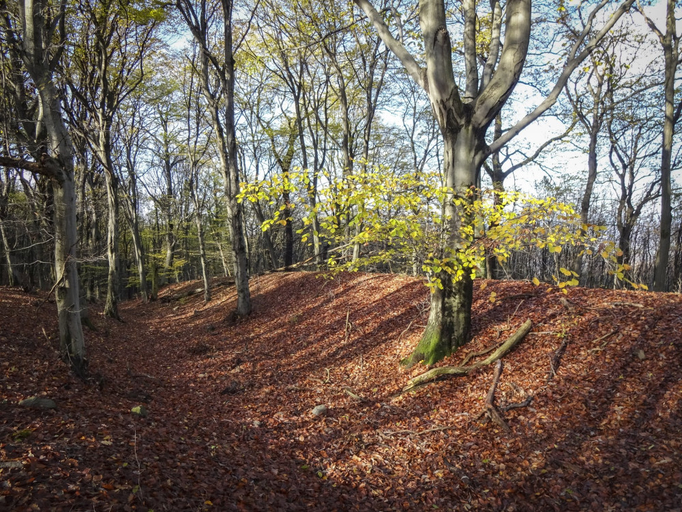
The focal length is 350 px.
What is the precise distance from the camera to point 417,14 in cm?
845

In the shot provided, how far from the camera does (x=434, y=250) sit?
587cm

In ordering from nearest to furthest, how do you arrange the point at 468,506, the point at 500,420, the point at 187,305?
the point at 468,506
the point at 500,420
the point at 187,305

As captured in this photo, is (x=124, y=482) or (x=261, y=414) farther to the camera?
(x=261, y=414)

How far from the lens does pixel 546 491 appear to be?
3.92 m

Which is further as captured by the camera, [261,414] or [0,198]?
[0,198]

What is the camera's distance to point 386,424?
5.83 m

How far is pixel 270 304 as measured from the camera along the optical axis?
14.8 m

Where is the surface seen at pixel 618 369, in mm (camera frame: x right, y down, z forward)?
(4222, 1725, 5340)

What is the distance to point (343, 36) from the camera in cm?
1609

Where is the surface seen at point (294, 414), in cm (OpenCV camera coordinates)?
(-86, 296, 657)

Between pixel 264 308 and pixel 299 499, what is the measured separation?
35.2 ft

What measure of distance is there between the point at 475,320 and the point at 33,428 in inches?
296

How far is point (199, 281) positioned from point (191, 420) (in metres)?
20.6

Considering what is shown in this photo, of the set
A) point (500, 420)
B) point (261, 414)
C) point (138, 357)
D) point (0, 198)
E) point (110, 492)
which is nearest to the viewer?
point (110, 492)

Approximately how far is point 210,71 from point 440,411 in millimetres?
19901

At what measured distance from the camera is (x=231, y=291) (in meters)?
19.8

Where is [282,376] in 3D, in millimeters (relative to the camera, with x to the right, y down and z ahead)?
(-1424, 2905, 8484)

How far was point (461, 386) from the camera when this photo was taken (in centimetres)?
623

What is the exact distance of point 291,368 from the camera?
29.1 ft

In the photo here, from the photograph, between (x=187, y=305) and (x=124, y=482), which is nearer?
(x=124, y=482)

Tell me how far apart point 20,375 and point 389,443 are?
5.88 metres

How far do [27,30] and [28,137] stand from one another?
5.79 meters
